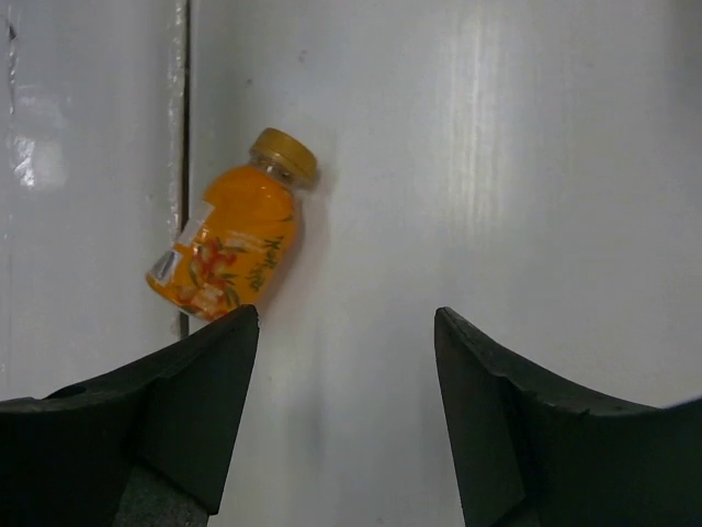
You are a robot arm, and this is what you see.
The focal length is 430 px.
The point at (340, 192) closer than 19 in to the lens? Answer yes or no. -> yes
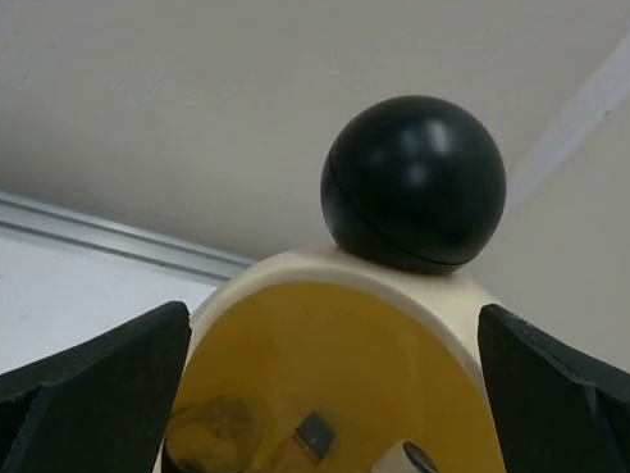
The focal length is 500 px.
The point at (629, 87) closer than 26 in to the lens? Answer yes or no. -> yes
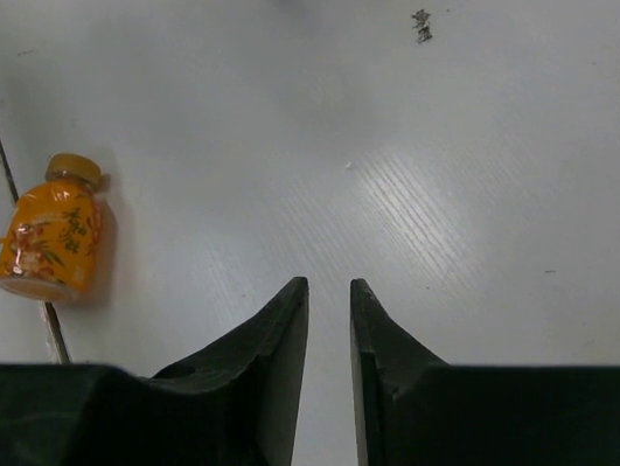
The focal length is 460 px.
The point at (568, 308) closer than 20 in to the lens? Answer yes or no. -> yes
